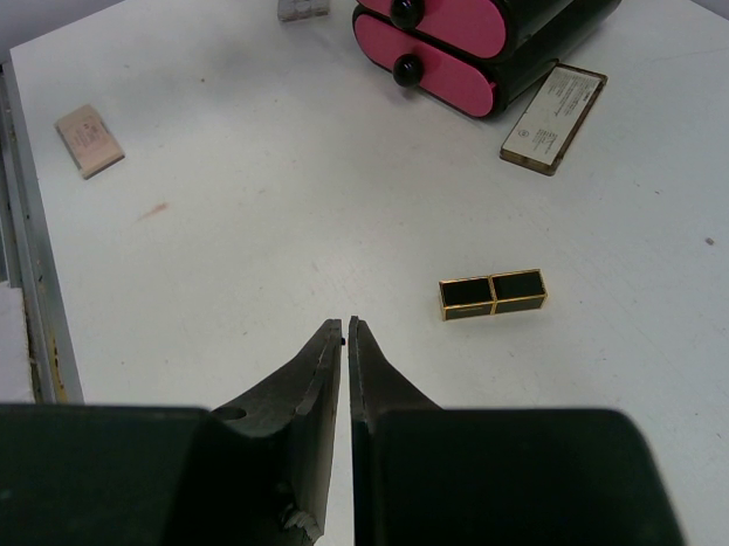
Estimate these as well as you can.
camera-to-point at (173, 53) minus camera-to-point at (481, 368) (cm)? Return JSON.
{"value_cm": 24.8}
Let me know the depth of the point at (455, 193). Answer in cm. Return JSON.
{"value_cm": 40.5}
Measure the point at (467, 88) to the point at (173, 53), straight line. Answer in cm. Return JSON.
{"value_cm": 38.1}
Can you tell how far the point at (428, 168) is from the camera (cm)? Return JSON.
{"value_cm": 42.3}
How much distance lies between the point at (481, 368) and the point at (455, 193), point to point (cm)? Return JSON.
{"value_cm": 16.0}
